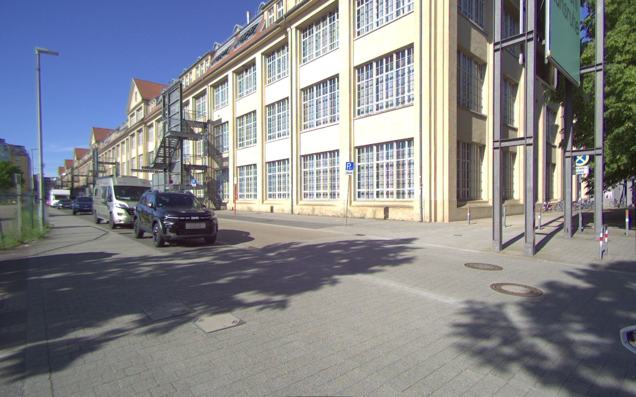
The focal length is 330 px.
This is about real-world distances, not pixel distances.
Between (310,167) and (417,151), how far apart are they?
1009 cm

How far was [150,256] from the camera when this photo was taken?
799 centimetres

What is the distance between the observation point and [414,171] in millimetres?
18403

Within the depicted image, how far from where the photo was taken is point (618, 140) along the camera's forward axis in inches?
506

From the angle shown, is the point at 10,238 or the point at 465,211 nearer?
the point at 10,238

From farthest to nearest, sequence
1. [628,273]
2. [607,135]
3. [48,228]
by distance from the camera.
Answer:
[48,228], [607,135], [628,273]

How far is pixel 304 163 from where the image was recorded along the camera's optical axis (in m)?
26.8

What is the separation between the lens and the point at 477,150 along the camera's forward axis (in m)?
22.1

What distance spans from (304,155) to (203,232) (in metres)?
17.4

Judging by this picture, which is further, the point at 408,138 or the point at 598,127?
the point at 408,138

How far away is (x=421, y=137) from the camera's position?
1804 centimetres

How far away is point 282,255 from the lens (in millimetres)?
8459

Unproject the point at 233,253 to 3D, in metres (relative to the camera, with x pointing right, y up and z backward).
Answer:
(-2.31, -1.33, -8.60)

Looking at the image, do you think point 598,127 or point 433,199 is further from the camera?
point 433,199

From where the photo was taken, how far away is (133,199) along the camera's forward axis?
15.5 meters

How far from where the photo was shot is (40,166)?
12.4m

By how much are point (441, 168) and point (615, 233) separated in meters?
7.84

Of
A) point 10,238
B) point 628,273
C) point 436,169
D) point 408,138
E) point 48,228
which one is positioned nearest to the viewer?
point 628,273

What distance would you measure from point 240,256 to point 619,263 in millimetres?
9173

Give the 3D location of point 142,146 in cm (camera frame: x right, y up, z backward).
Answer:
(-3416, 999, -6251)

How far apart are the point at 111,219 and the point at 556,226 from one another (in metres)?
20.2

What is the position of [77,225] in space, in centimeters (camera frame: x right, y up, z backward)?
(-1165, -115, -1565)

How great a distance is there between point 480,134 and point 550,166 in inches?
764
